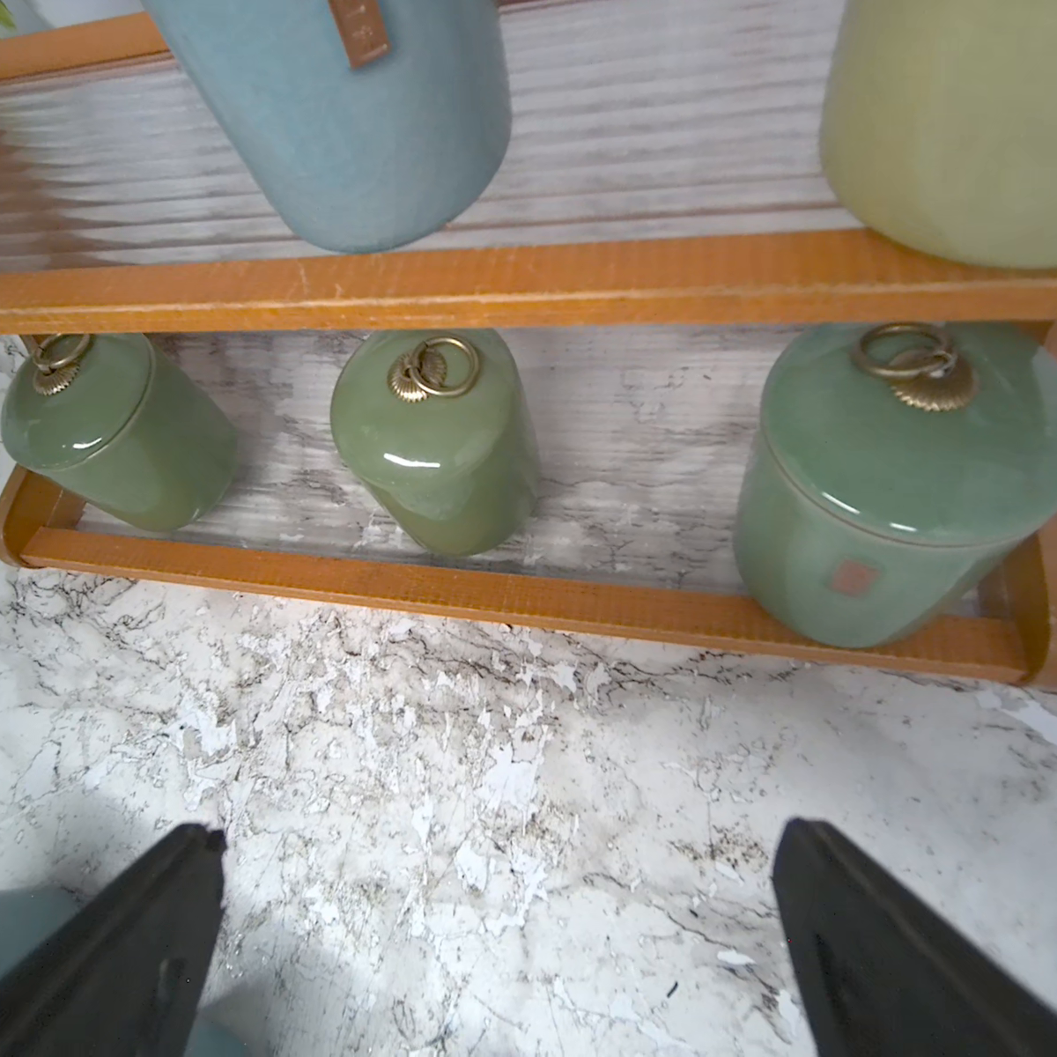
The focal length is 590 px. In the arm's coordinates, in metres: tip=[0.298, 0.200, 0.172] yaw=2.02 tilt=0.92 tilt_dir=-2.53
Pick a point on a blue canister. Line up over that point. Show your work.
Blue canister: at (353, 93)
Going straight down, the gripper lands at: (570, 839)
Offset right in the picture ≈ -0.023 m
Offset up in the picture ≈ 0.137 m
Picture right, in the arm's axes = (cos(yaw), sin(yaw)) = (cos(2.02), sin(2.02)) = (-0.434, 0.901)
Picture up, in the arm's axes = (-sin(yaw), cos(yaw)) = (-0.901, -0.434)
Move = offset right × picture right + offset up × picture up = -0.023 × (-0.434, 0.901) + 0.137 × (-0.901, -0.434) = (-0.113, -0.080) m
Target = tip + move = (0.298, 0.200) + (-0.113, -0.080) = (0.185, 0.120) m
Length of the move = √((-0.113)² + (-0.080)²) = 0.138 m
Lined up already (within 0.02 m)? 0.138 ≥ 0.02, so no
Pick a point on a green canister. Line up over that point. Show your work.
Green canister: at (923, 442)
Going straight down, the gripper lands at: (570, 839)
Offset right in the picture ≈ 0.107 m
Offset up in the picture ≈ 0.091 m
Picture right, in the arm's axes = (cos(yaw), sin(yaw)) = (cos(2.02), sin(2.02)) = (-0.434, 0.901)
Picture up, in the arm's axes = (-sin(yaw), cos(yaw)) = (-0.901, -0.434)
Move = offset right × picture right + offset up × picture up = 0.107 × (-0.434, 0.901) + 0.091 × (-0.901, -0.434) = (-0.128, 0.057) m
Target = tip + move = (0.298, 0.200) + (-0.128, 0.057) = (0.170, 0.257) m
Length of the move = √((-0.128)² + 0.057²) = 0.140 m
Lined up already (within 0.02 m)? 0.140 ≥ 0.02, so no
